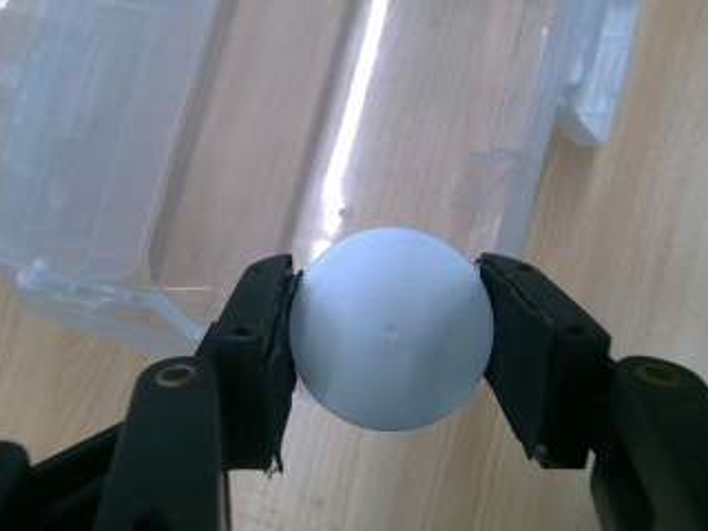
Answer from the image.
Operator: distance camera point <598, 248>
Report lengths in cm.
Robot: about 25.3 cm
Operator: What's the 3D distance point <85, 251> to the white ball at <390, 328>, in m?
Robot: about 0.252 m
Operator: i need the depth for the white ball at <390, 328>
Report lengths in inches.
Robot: about 3.5 in
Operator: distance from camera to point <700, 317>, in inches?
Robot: about 9.7 in
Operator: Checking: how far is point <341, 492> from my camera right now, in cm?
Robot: about 25.7 cm
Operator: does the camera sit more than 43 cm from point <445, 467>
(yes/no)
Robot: no
